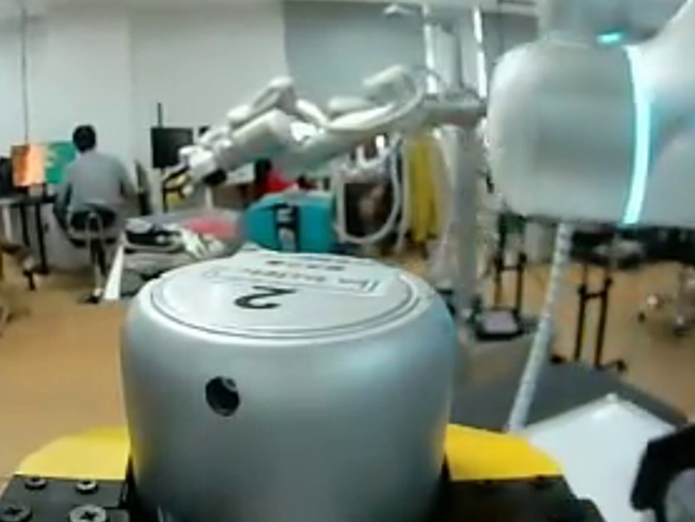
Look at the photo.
Relative to the camera, the spot at pixel x=450, y=26 sits at a depth of 4.88 m.
The segment joining the spot at pixel x=643, y=412 and the spot at pixel x=595, y=274 has a length of 3.46 m.
Subtracting the depth of the spot at pixel x=38, y=417 from that of the spot at pixel x=477, y=3 gives 3.08 m.
In this image, the depth of the spot at pixel x=282, y=1 is roughly 4.59 m.
In this photo, of the spot at pixel x=643, y=412 and the spot at pixel x=595, y=274, the more distant one is the spot at pixel x=595, y=274.
Along the camera's viewing axis, the spot at pixel x=362, y=202 is 4.69 m out.
